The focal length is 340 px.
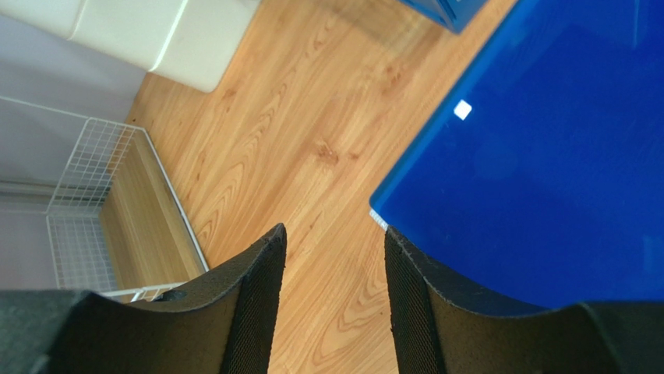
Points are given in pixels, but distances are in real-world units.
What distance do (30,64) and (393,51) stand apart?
20.54 inches

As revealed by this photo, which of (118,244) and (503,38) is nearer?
(503,38)

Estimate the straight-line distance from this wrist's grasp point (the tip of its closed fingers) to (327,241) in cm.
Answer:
15.3

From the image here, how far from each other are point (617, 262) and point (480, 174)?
8.8 cm

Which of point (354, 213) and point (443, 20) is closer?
point (443, 20)

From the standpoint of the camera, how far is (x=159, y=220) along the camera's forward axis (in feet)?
1.496

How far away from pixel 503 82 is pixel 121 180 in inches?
22.26

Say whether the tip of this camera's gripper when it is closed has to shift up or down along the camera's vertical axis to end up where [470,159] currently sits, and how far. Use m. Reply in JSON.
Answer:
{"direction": "up", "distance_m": 0.040}

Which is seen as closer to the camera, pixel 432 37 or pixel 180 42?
pixel 432 37

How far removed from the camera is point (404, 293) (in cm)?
10.2

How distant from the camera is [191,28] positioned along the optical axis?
37.3cm

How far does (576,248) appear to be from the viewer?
191 mm

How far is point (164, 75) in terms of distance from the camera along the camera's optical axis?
395mm

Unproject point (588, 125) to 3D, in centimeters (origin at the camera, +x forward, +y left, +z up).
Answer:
(19.4, -14.6, 3.8)

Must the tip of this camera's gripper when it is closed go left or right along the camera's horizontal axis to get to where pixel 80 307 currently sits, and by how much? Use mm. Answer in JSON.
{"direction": "left", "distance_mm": 25}

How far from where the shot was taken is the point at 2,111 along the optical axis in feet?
1.602

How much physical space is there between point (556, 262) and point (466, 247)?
52 mm

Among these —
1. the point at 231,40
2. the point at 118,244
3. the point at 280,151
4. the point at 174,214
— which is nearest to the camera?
the point at 280,151

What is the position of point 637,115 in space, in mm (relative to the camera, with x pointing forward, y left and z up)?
(181, -163, 41)

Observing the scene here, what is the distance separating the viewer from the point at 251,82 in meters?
0.393

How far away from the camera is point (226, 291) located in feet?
0.249

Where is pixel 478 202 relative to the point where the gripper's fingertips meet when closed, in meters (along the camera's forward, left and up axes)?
(0.077, -0.096, 0.011)

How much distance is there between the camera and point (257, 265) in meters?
0.096

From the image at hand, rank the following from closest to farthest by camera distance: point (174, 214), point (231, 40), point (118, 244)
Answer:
point (231, 40)
point (174, 214)
point (118, 244)

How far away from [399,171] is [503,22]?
4.94 inches

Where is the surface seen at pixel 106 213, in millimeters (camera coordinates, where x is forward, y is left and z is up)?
(573, 397, -39)

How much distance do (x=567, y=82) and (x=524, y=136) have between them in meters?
0.039
